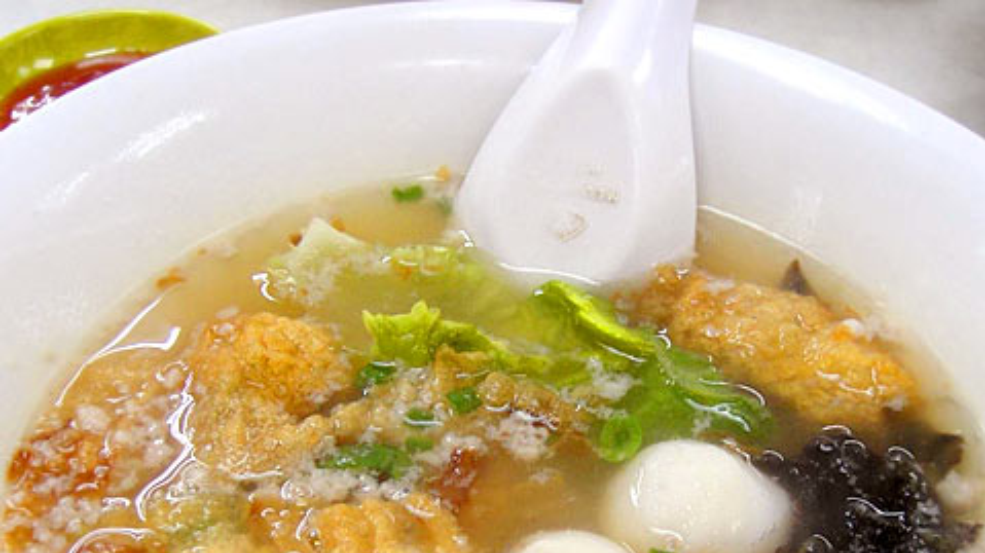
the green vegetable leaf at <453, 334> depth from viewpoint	30.2cm
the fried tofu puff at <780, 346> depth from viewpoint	30.4cm
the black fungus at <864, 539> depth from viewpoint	27.9cm
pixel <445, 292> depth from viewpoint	32.0cm
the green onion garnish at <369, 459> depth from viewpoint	28.7cm
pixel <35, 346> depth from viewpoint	28.4cm
